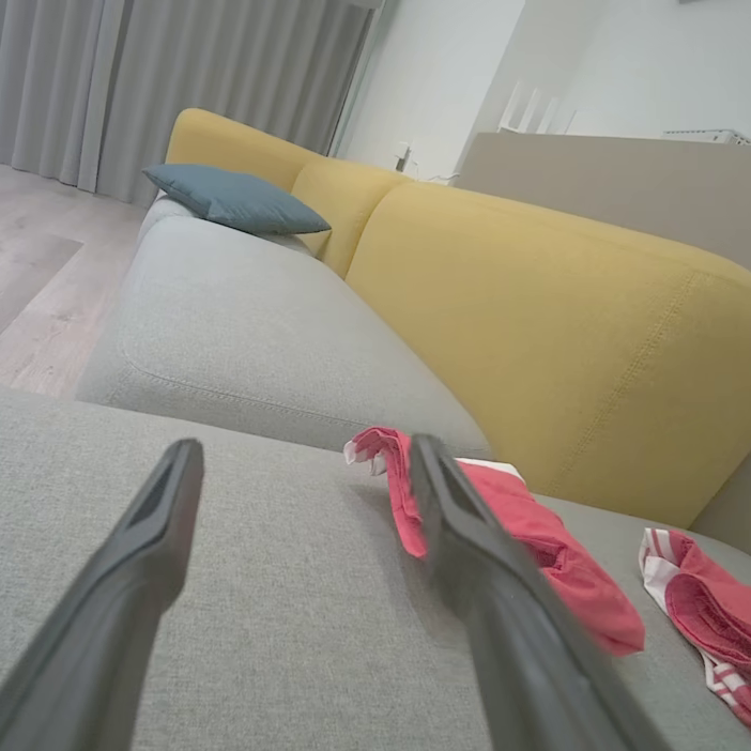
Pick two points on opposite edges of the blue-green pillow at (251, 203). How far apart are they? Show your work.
True size ≈ 65.5 cm
Edge pixels: (144, 172), (330, 227)
Size in the image = √((330 − 144)² + (227 − 172)²) = 194 px
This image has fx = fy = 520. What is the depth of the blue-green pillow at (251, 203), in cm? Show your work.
Distance = focal length × true size / size in the image = 520 × 65.5 / 194 = 175.6 cm
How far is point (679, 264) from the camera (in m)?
0.65
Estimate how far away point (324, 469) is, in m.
0.43
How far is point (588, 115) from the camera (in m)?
1.64
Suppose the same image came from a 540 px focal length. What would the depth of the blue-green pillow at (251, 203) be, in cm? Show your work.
Distance = focal length × true size / size in the image = 540 × 65.5 / 194 = 182.3 cm
